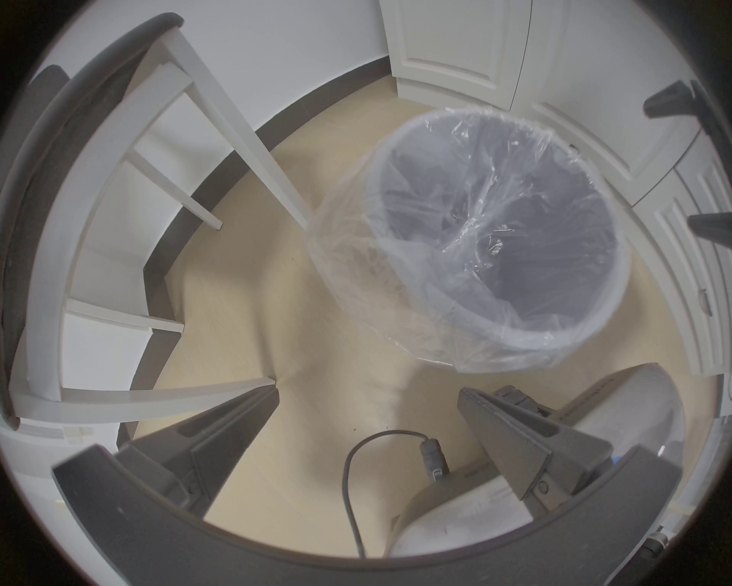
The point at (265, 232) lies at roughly 0.46 meters from the camera.
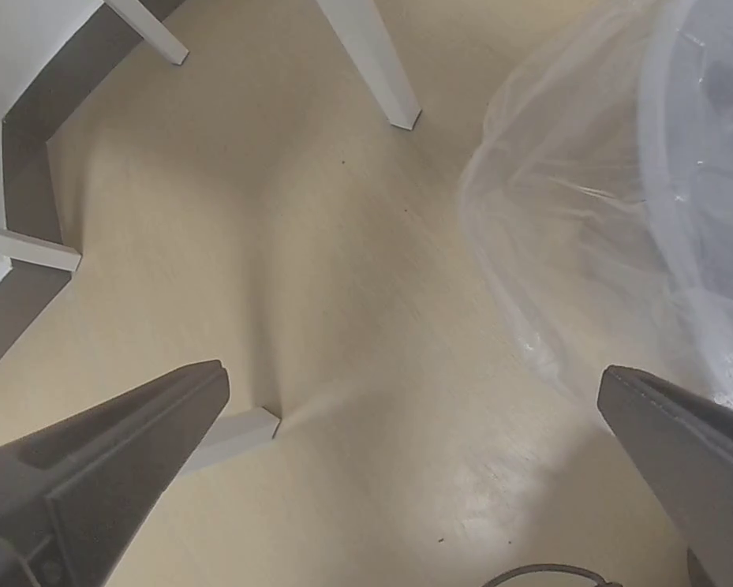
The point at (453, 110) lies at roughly 0.37 meters from the camera.
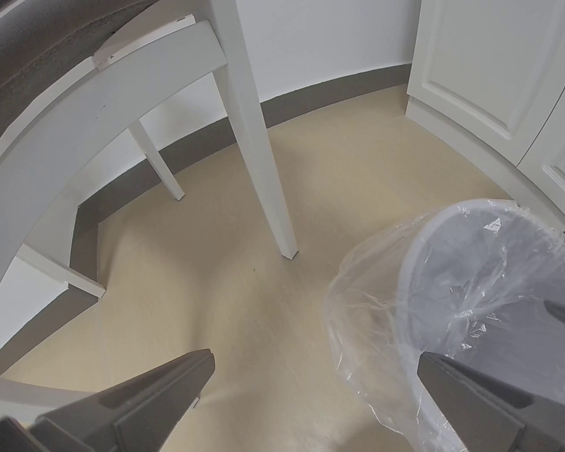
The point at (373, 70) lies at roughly 0.71 meters from the camera.
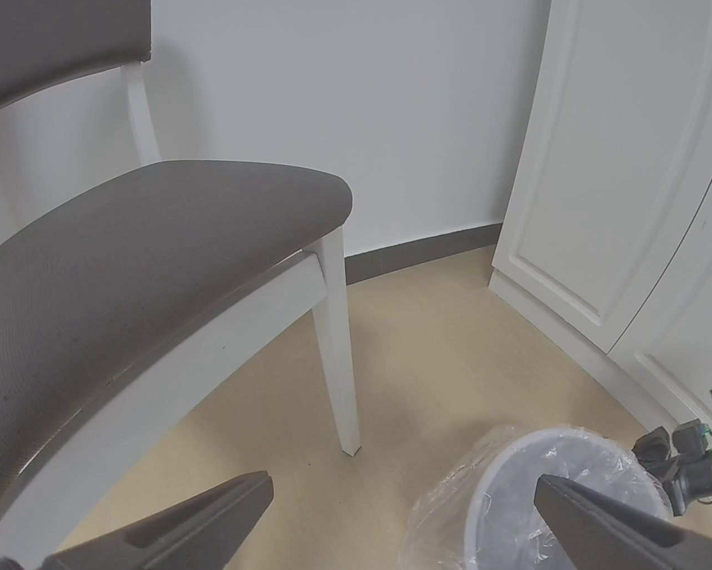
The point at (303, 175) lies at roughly 0.22 meters from the camera.
